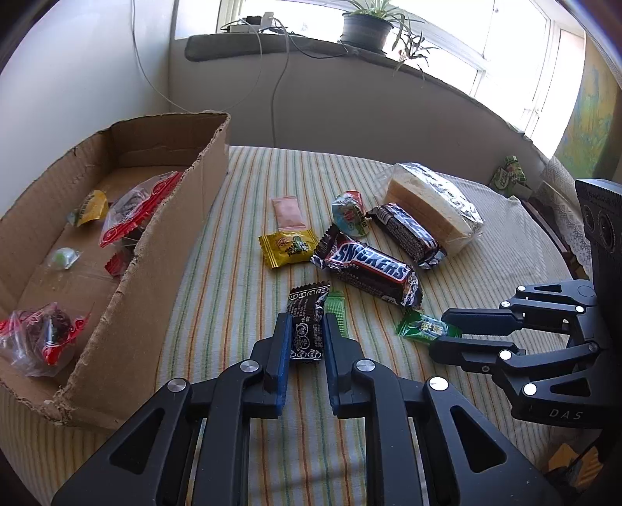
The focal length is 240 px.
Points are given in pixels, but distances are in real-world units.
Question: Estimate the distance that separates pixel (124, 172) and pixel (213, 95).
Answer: 416mm

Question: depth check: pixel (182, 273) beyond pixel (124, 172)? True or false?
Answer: False

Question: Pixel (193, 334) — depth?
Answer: 115mm

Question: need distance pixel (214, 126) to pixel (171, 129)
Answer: 53mm

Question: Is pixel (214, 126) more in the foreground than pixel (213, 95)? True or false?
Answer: True

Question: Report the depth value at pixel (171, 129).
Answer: 197mm

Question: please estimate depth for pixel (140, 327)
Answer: 76mm

